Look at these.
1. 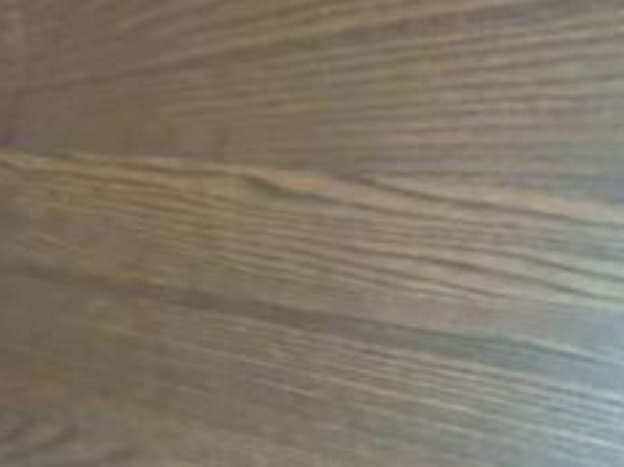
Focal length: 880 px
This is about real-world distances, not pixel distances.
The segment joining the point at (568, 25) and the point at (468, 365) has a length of 0.171 m.
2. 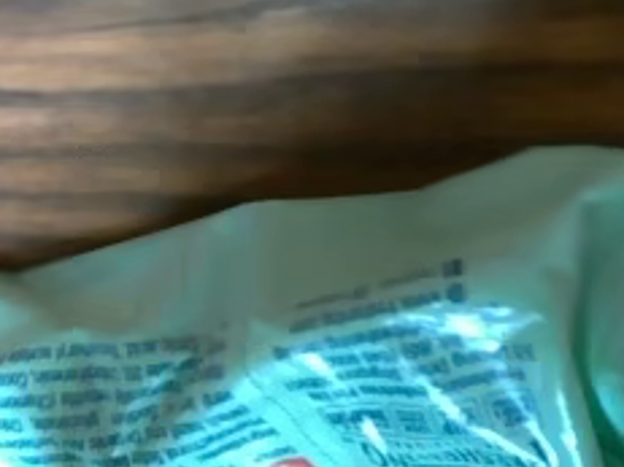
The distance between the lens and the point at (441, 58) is 0.096 m.
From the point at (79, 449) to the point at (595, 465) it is 0.061 m.
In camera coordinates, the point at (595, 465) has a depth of 0.087 m.
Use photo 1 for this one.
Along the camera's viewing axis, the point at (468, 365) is 0.411 m out.
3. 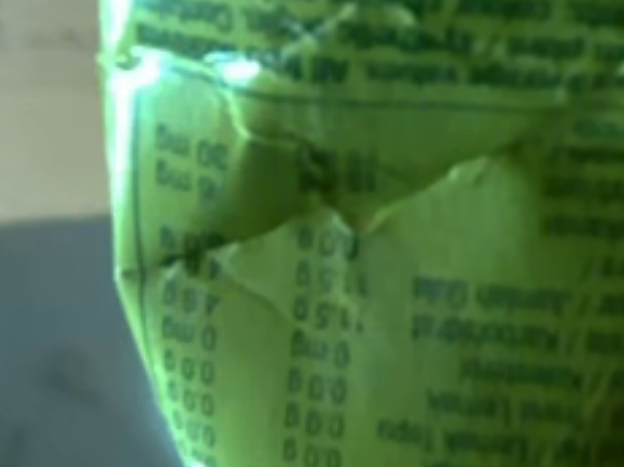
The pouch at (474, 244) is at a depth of 0.052 m.
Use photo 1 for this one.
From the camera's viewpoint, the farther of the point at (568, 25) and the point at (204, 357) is the point at (204, 357).
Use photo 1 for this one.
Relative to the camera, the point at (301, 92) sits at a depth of 0.486 m.
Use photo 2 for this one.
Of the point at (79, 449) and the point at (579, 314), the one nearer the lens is the point at (579, 314).
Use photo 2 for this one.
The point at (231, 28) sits 0.100 m from the camera.
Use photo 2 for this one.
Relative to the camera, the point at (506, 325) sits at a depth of 0.082 m.
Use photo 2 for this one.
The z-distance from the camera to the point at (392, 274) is 0.089 m.
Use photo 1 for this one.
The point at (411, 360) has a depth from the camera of 0.427 m.
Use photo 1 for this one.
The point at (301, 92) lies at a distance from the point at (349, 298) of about 0.118 m.
